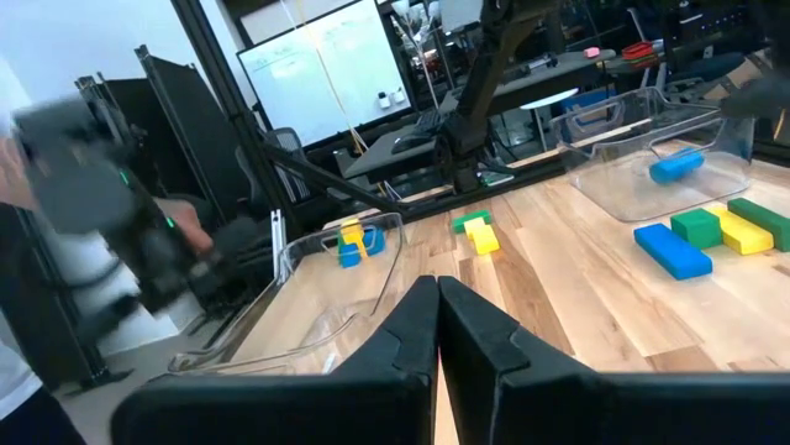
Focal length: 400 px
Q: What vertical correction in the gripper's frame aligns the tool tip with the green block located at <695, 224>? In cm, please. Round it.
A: The gripper's vertical error to the green block located at <695, 224>, expressed in its own frame, is 8 centimetres down.
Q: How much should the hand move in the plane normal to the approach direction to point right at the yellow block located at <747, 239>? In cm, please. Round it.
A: Move 30 centimetres to the right and 8 centimetres down.
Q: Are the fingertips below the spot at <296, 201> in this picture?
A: Yes.
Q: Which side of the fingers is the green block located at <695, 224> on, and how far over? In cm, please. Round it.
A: It's 27 centimetres to the right.
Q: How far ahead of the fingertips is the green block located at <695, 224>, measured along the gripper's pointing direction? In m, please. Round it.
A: I'd say 0.27 metres.
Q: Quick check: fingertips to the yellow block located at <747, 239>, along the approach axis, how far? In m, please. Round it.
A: About 0.24 metres.
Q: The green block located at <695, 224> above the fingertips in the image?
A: Yes.
